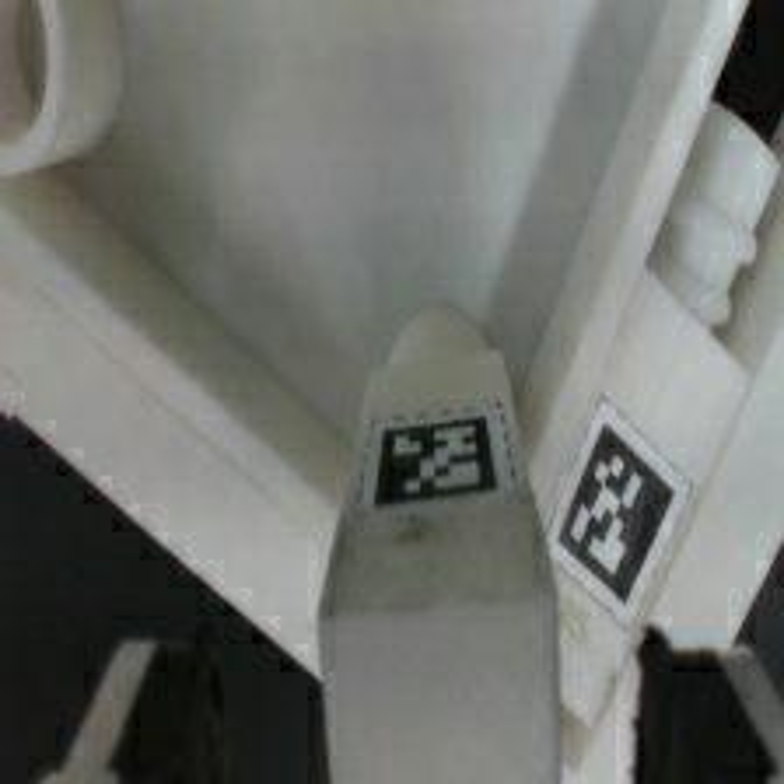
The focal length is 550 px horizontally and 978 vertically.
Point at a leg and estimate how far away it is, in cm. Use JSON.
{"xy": [439, 596], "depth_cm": 7.0}
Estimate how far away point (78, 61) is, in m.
0.128
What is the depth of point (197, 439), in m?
0.137
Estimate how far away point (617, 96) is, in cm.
14.1
